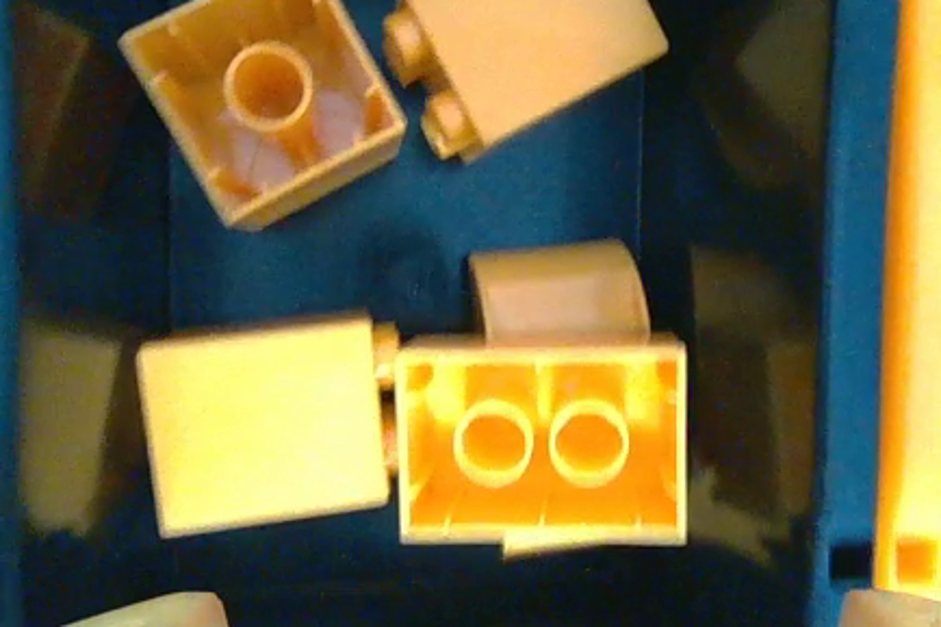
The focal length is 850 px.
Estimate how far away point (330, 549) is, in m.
0.181
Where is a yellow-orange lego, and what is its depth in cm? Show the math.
Position in the image: (261, 77)
Edge pixels: (177, 141), (361, 40)
Size in the image = √((361 − 177)² + (141 − 40)²) = 210 px
True size ≈ 3.2 cm
Depth = focal length × true size ÷ size in the image = 850 × 3.2 ÷ 210 = 13.0 cm
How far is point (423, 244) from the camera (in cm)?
18.0
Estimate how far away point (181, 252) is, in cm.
17.1
